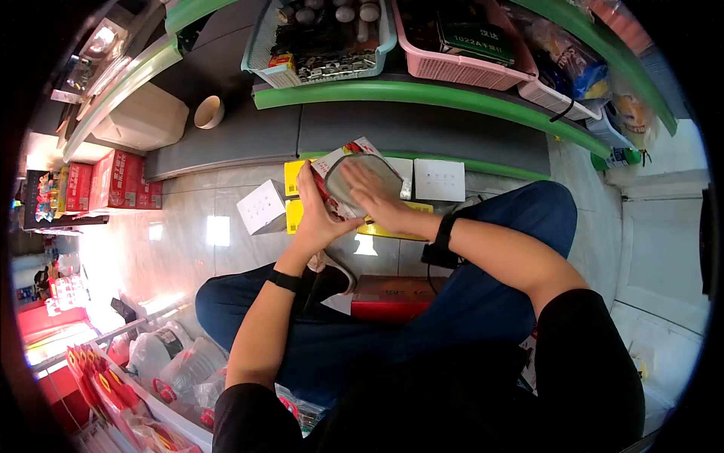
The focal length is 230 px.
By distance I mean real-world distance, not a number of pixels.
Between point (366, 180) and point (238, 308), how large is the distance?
354mm

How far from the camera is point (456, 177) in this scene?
0.603 meters

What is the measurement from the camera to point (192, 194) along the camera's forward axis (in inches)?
36.62

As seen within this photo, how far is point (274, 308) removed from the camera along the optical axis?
0.349 meters

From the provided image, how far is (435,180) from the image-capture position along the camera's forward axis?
60.9 cm

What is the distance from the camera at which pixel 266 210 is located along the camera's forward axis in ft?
2.112

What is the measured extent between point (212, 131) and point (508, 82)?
102.2cm

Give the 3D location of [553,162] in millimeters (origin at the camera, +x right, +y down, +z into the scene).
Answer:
(919, -385, 790)

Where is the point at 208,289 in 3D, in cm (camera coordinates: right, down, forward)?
(-31.2, 9.5, 38.6)

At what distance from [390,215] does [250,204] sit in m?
0.464

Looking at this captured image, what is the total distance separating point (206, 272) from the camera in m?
0.949

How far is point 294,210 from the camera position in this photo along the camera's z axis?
61.9 cm

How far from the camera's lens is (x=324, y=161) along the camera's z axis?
44.5 centimetres

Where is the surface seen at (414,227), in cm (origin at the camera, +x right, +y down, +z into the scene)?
(8.8, -2.5, 39.4)

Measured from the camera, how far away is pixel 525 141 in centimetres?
69.3
